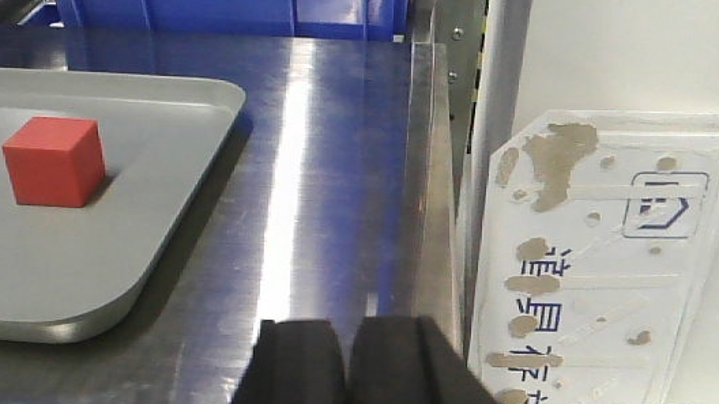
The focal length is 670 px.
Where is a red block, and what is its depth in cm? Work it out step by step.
Position in the image: (53, 157)
Edge pixels: (53, 117), (53, 204)
Size in pixels = 204 - 117 = 87 px
Physical size ≈ 4.7 cm
Distance from the camera = focal length * physical size / size in pixels = 670 * 4.7 / 87 = 36.2 cm
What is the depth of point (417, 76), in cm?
52.5
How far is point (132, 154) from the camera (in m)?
0.410
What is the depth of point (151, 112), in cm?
46.0
